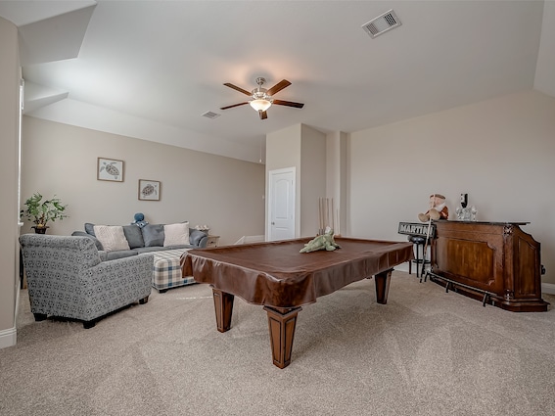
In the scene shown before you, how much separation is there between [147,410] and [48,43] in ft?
10.8

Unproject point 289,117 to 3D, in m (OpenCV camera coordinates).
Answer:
(0.21, -1.69, 4.92)

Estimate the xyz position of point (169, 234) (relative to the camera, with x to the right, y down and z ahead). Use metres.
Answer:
(-2.10, 0.51, 4.99)

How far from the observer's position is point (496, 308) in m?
3.01

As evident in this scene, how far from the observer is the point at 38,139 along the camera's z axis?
4.07 metres

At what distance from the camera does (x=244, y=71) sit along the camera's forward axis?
331cm

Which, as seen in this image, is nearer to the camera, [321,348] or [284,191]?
[321,348]

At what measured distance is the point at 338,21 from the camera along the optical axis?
2.47m

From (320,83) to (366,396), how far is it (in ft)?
11.5

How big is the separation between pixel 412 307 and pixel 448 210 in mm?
2381

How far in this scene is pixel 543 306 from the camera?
9.66 ft

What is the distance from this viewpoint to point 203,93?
3909 mm

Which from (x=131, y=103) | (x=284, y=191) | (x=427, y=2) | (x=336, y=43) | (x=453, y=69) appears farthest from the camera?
(x=284, y=191)

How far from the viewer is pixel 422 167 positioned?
490 centimetres

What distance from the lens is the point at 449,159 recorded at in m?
4.61

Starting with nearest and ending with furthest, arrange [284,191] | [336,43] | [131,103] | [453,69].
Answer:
[336,43], [453,69], [131,103], [284,191]

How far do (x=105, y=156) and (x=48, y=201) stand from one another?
1208 mm

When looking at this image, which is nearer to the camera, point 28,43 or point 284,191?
point 28,43

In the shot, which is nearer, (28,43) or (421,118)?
(28,43)

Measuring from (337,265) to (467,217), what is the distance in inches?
123

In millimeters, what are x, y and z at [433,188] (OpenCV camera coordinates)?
(2757, -349, 4764)

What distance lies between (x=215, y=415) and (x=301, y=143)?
15.2 ft

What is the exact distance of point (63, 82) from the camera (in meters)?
3.60
